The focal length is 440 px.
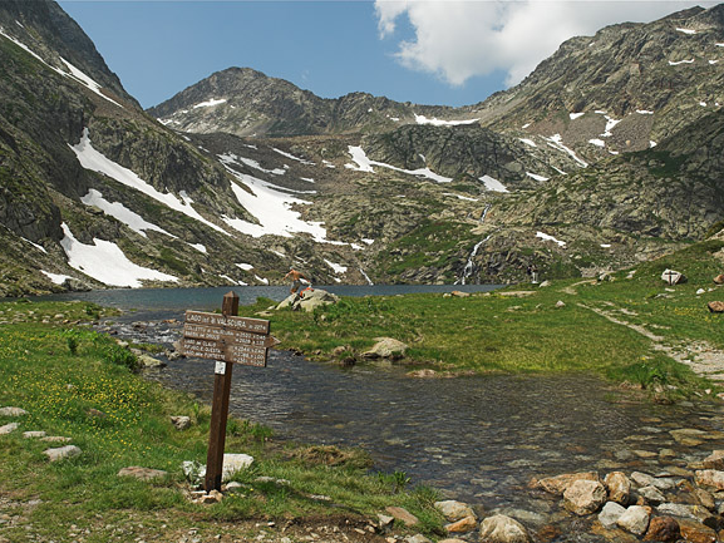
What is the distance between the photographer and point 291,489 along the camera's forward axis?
34.4 ft

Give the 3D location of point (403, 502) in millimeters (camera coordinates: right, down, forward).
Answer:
(1003, 5662, 10927)

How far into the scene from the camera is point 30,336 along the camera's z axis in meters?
28.1

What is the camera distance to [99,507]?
8.58 m

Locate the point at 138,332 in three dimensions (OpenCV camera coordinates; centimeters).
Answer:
(-2140, 591, 4198)

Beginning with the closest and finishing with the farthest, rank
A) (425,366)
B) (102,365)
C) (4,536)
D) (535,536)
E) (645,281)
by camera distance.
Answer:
(4,536) → (535,536) → (102,365) → (425,366) → (645,281)

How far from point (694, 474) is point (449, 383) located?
512 inches

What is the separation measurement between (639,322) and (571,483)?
1138 inches

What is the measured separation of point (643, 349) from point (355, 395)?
65.5 ft

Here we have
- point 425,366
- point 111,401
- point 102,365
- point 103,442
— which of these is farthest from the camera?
point 425,366

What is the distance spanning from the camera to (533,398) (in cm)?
2161

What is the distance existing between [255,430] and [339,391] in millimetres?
7110

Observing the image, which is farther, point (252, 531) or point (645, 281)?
point (645, 281)

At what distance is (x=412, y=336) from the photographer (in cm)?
3571

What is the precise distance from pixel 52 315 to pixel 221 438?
4614 centimetres

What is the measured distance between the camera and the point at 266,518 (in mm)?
8861

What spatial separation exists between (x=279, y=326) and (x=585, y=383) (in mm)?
24624

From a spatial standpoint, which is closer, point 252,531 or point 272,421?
point 252,531

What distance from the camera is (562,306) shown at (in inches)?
1801

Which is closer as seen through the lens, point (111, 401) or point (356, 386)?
point (111, 401)

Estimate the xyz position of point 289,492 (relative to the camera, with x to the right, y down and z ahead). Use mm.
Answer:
(-1704, 5149, 10312)

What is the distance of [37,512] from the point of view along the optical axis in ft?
26.7

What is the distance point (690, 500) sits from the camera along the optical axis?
37.4 feet
